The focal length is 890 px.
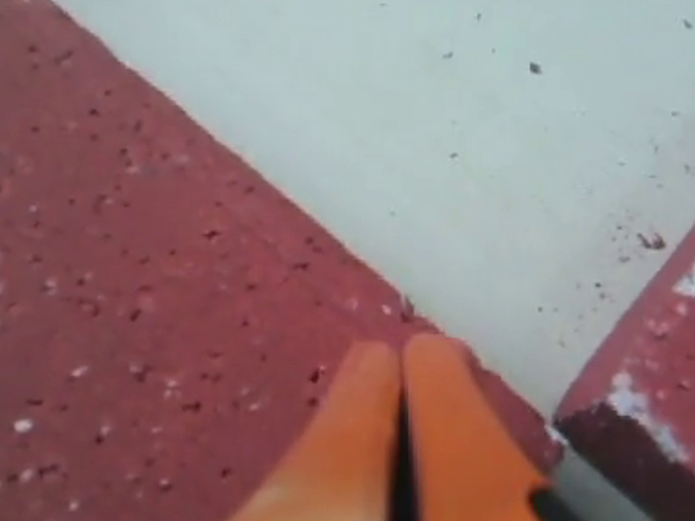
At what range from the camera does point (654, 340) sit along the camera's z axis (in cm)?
15.2

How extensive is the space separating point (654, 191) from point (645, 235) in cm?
1.1

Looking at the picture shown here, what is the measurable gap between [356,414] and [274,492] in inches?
0.62

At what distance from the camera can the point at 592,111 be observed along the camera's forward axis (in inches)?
8.33

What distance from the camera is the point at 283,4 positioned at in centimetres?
21.8

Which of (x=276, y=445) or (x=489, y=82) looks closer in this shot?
(x=276, y=445)

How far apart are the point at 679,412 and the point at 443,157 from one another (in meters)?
0.09

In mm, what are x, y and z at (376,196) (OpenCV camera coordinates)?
(7, -15, 207)

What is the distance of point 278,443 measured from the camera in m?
0.15

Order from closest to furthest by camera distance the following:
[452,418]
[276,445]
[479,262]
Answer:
[452,418]
[276,445]
[479,262]

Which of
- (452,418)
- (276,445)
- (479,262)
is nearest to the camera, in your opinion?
(452,418)

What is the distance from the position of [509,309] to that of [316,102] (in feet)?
0.22

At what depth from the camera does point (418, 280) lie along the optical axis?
7.98 inches

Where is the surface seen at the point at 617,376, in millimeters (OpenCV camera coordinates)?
(46, 20, 151)

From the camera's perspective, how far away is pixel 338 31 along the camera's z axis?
0.22 m

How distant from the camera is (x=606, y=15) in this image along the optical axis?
21.8cm

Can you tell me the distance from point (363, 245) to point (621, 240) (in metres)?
0.06

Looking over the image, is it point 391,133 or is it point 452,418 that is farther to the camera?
point 391,133

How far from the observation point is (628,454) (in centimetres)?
16.3

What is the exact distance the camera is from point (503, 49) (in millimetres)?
215

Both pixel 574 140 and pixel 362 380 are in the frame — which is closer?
pixel 362 380

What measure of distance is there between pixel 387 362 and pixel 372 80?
0.12 metres

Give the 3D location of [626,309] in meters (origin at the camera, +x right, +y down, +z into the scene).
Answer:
(0.063, 0.011, 0.200)
